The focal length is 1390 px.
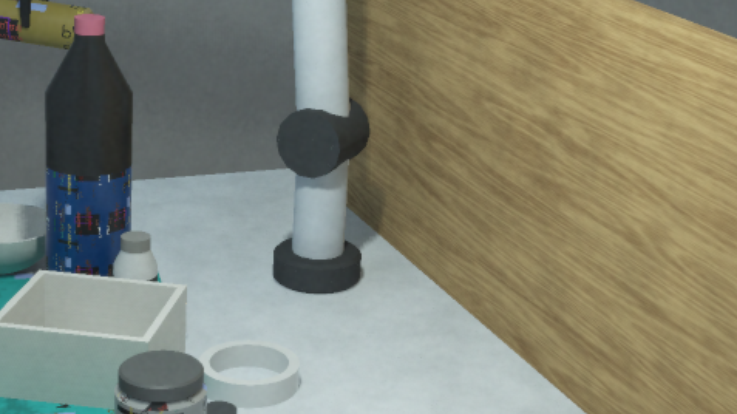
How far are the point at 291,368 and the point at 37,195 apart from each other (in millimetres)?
620

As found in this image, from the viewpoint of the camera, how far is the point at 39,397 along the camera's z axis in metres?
1.315

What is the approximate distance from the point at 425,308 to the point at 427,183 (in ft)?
0.510

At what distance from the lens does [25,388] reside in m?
1.314

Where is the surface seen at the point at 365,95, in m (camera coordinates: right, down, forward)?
(-0.004, -0.143, 1.774)

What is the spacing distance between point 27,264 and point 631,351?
0.694 m

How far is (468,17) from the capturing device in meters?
1.499

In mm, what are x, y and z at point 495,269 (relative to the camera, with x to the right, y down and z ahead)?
(136, 67, 1494)

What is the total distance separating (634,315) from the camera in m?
1.257

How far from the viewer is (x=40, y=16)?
1.654 metres

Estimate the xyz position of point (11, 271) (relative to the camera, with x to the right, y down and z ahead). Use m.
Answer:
(-0.394, 0.070, 1.576)

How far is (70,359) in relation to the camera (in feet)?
4.258

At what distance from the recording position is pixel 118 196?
4.822 feet

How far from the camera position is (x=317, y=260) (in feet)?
5.202

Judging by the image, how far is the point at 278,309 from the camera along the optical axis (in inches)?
60.56
